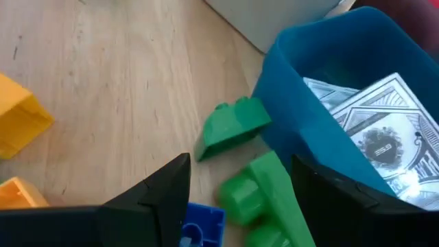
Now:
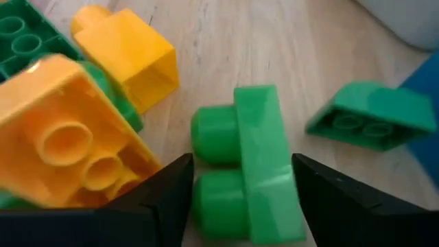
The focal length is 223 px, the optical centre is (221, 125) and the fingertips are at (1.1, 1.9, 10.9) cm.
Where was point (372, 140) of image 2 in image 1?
[238, 144]
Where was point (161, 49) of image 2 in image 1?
[20, 96]
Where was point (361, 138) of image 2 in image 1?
[230, 144]
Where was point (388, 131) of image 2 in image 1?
[243, 136]
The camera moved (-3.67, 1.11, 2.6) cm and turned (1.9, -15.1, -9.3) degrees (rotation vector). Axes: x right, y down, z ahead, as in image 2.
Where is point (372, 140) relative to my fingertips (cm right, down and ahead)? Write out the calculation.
Same point in image 1: (238, 144)
Lens distortion: small
Without the rotation = (238, 144) rotated by (-1.9, 15.1, 9.3) degrees = (295, 160)
Parallax in x = 295 − 372 = -77 px
Pixels from centre = 295 − 221 = 74 px
Depth = (focal length × move right − pixels from centre × move ahead) ÷ parallax = (223 × (-3.67) − 74 × 2.6) ÷ (-77) = (-818.41 − 192.4) ÷ (-77) = -1010.81 ÷ (-77) = 13.1 cm
Right of the camera = (x − centre x) × depth ÷ focal length = (372 − 221) × 13.1 ÷ 223 = 8.9 cm
Down from the camera = (y − centre y) × depth ÷ focal length = (140 − 125) × 13.1 ÷ 223 = 0.9 cm
Offset = (right, down, depth) − fingertips = (8.9, 0.9, 13.1) − (1.1, 1.9, 10.9) = (7.8, -1.0, 2.2) cm
Would the fingertips close on that exact spot? no
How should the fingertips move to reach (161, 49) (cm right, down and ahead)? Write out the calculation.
Same point in image 1: (20, 96)
Lens distortion: small
Without the rotation = (20, 96) rotated by (-1.9, 15.1, 9.3) degrees = (113, 85)
Parallax in x = 113 − 161 = -48 px
Pixels from centre = 113 − 221 = -108 px
Depth = (focal length × move right − pixels from centre × move ahead) ÷ parallax = (223 × (-3.67) − (-108) × 2.6) ÷ (-48) = (-818.41 − (-280.8)) ÷ (-48) = -537.61 ÷ (-48) = 11.2 cm
Right of the camera = (x − centre x) × depth ÷ focal length = (161 − 221) × 11.2 ÷ 223 = -3.0 cm
Down from the camera = (y − centre y) × depth ÷ focal length = (49 − 125) × 11.2 ÷ 223 = -3.8 cm
Offset = (right, down, depth) − fingertips = (-3.0, -3.8, 11.2) − (1.1, 1.9, 10.9) = (-4.1, -5.7, 0.3) cm
Would the fingertips close on that exact spot? no
